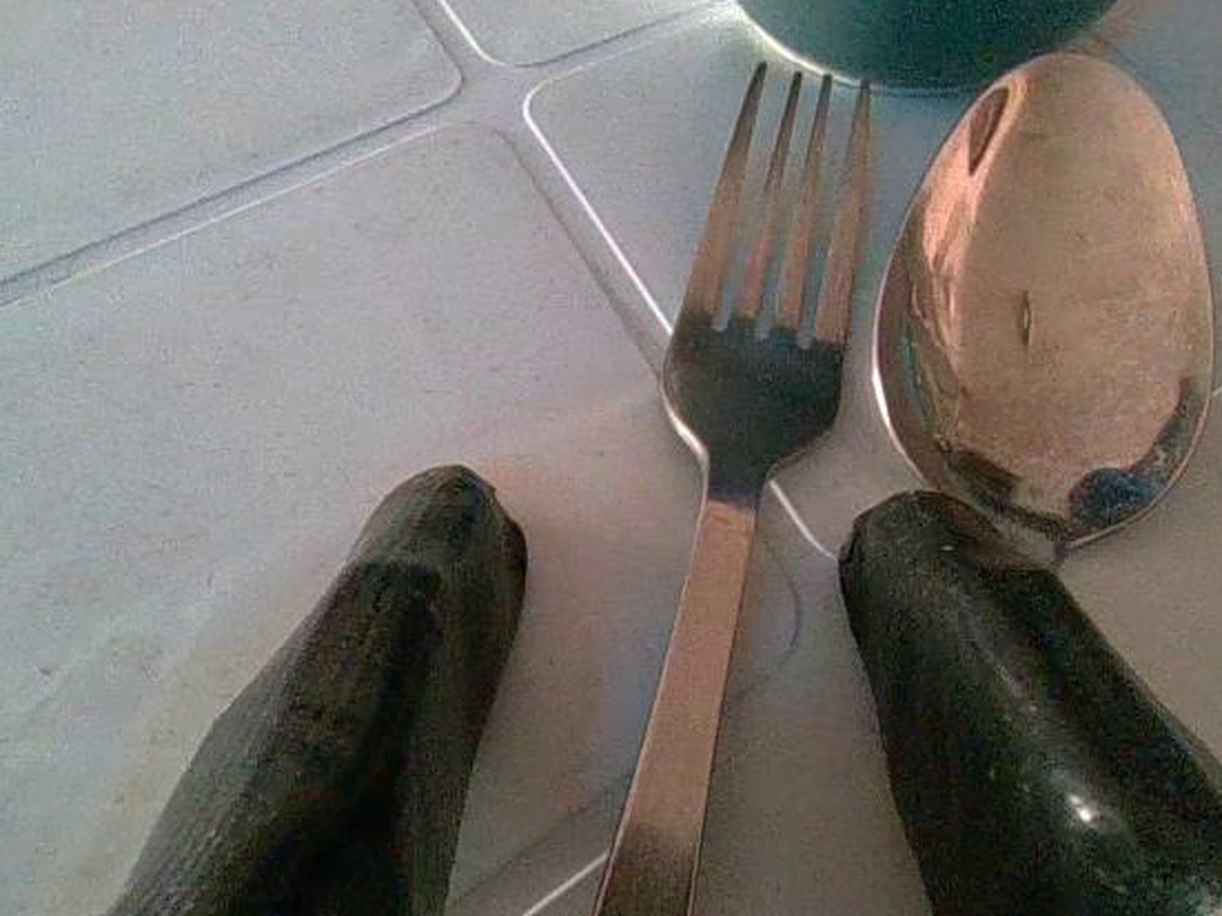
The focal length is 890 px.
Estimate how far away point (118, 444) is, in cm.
11.0
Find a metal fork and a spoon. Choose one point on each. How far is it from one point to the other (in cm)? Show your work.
Metal fork: at (724, 422), depth ≈ 11.0 cm
Spoon: at (1047, 291), depth ≈ 10.9 cm
Difference across the image ≈ 4.3 cm
Depth difference = 11.0 - 10.9 = 0.1 cm
Distance = √(difference across the image² + depth difference²) = √(4.3² + 0.1²) = 4.3 cm
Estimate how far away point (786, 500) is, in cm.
10.8
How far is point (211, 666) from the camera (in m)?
0.09
